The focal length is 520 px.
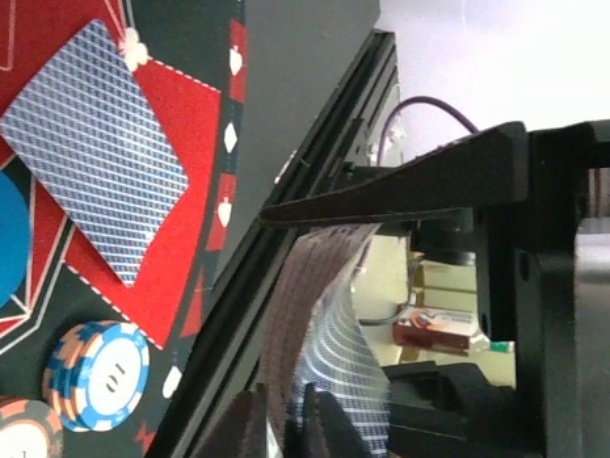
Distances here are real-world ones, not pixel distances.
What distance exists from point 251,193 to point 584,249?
0.255m

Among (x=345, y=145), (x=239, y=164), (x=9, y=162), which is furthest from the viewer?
(x=345, y=145)

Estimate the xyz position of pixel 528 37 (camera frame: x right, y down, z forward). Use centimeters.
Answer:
(26.8, -23.1, 63.3)

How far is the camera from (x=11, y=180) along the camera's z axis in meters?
0.155

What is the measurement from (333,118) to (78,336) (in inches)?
14.22

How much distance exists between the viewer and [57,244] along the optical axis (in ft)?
0.572

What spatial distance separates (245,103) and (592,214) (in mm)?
215

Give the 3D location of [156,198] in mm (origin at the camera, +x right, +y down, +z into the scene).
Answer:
(-64, -13, 221)

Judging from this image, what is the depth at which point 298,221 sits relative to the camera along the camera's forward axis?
0.155m

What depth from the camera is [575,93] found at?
659 mm

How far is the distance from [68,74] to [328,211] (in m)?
0.102

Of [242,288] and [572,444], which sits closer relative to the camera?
[572,444]

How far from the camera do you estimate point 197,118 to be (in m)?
0.253

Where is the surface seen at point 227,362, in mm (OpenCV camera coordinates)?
(-46, 80, 305)

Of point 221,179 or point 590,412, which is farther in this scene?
point 221,179

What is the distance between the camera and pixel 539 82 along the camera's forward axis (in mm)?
664

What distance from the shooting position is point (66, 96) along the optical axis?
0.172 m

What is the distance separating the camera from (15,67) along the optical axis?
15.5cm

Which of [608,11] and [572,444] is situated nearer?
[572,444]

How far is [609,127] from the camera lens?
0.128 metres

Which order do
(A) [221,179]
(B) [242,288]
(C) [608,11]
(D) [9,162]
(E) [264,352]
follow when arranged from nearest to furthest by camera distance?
1. (E) [264,352]
2. (D) [9,162]
3. (A) [221,179]
4. (B) [242,288]
5. (C) [608,11]

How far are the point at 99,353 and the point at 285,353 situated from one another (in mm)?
104

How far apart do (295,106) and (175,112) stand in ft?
0.521
